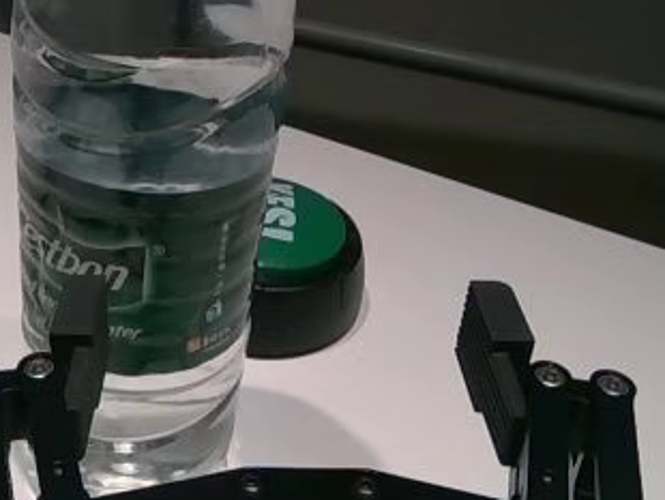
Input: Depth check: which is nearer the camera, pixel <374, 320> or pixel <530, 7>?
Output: pixel <374, 320>
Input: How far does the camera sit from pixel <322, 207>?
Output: about 13.2 inches
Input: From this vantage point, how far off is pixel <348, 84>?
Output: about 37.6 inches
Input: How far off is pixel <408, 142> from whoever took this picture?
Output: about 38.5 inches
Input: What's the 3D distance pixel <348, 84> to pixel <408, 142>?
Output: about 3.8 inches
